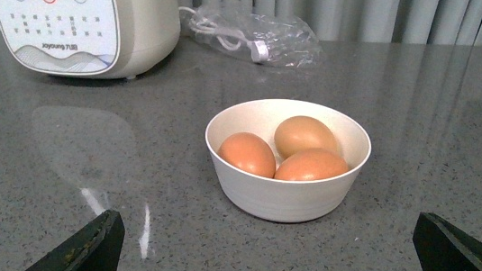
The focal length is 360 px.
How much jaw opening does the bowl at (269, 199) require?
10.3 centimetres

